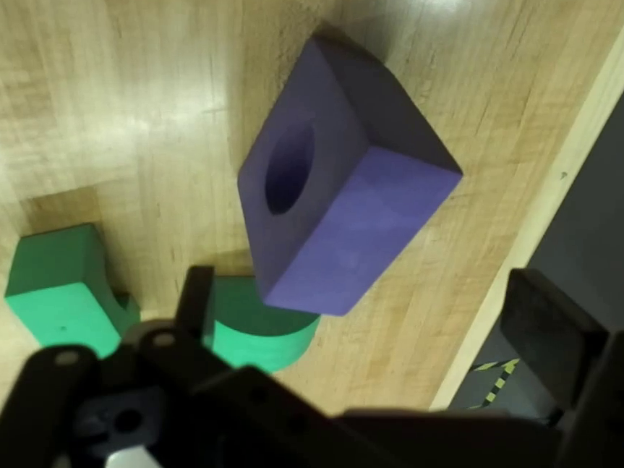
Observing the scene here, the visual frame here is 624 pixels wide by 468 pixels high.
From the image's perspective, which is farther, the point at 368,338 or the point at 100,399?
the point at 368,338

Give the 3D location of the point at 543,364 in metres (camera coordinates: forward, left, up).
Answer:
(0.145, -0.060, -0.034)

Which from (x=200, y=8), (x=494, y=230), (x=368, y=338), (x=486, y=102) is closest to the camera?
(x=200, y=8)

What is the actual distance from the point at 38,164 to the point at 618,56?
26.3cm

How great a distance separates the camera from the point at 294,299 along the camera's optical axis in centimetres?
19.7

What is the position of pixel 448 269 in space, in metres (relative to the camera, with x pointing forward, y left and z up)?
(0.338, -0.084, -0.022)

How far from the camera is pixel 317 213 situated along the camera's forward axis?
175 millimetres

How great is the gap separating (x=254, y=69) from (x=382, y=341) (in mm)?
231

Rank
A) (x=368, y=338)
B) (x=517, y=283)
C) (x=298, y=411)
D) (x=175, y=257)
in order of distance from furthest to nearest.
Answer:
(x=368, y=338)
(x=175, y=257)
(x=517, y=283)
(x=298, y=411)

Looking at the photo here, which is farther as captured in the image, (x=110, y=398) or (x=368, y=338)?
(x=368, y=338)

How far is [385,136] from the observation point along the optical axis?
0.536 ft

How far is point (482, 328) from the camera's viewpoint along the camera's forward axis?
397 millimetres

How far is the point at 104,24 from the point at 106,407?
0.142 metres

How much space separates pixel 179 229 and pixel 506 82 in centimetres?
16.9

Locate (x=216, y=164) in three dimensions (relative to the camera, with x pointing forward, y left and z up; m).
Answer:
(0.241, 0.044, 0.032)

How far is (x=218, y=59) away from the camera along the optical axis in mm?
207

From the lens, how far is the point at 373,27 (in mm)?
214

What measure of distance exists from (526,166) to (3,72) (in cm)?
25.0

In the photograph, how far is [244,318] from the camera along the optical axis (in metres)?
0.274

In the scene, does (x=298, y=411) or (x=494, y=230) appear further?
(x=494, y=230)

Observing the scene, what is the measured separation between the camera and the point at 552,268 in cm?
210.1

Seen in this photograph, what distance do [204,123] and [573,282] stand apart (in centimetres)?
226.1

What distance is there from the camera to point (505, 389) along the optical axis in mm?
2499
